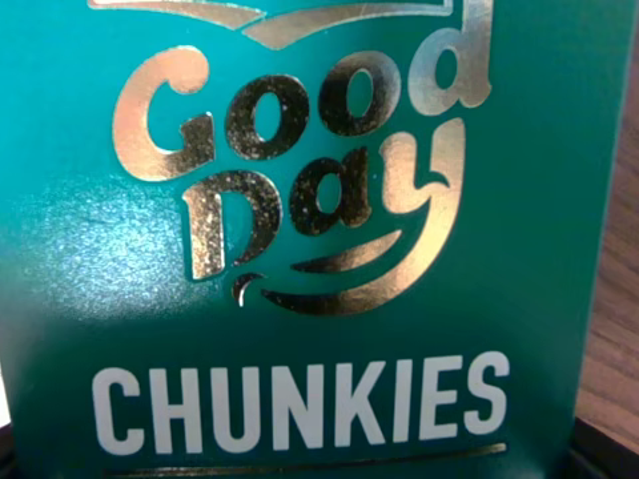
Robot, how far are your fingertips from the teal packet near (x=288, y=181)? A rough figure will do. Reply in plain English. From the end effector fingertips to the teal packet near (x=288, y=181) it is 6 centimetres.
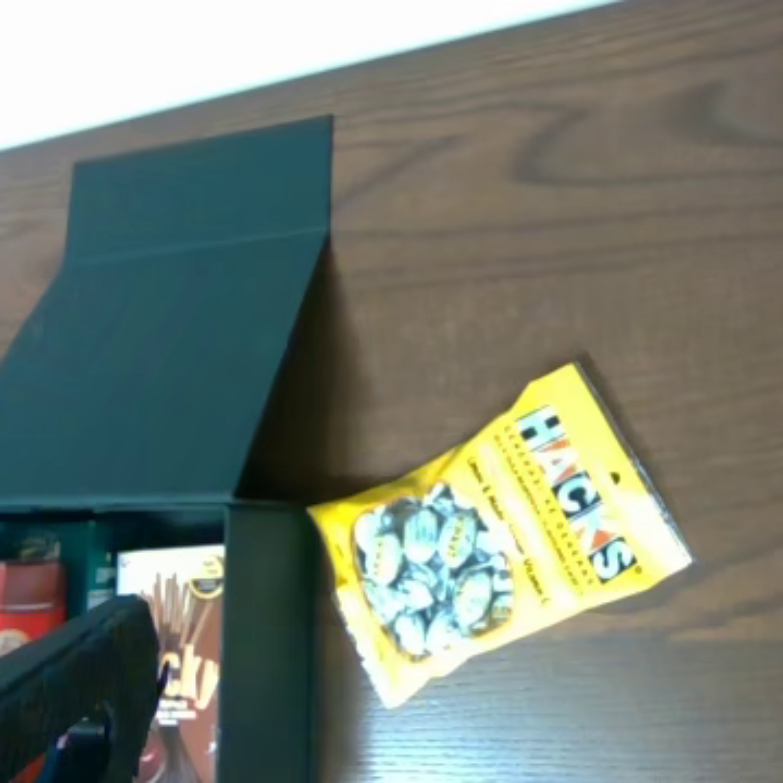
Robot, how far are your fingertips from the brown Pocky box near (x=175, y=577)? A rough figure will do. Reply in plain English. From the end effector fingertips to the brown Pocky box near (x=175, y=577) it is 34 centimetres.
